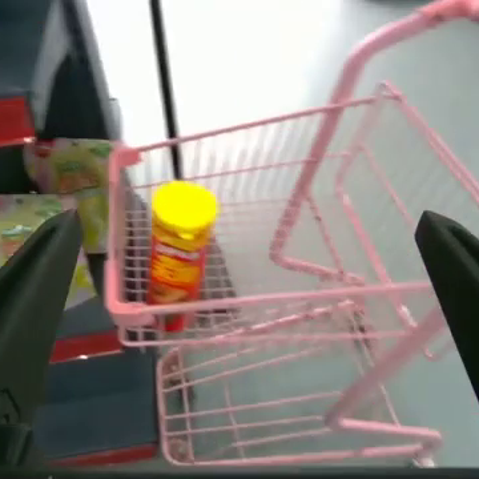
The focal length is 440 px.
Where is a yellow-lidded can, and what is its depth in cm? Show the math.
Pixel: (184, 206)
Edges: (151, 241), (206, 243)
Apparent span = √((206 - 151)² + (243 - 241)²) = 55 px
True span ≈ 6.1 cm
Depth = focal length × true span / apparent span = 440 × 6.1 / 55 = 48.8 cm
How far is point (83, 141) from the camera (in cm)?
76.1
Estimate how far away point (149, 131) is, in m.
2.00
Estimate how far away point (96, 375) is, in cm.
109.5
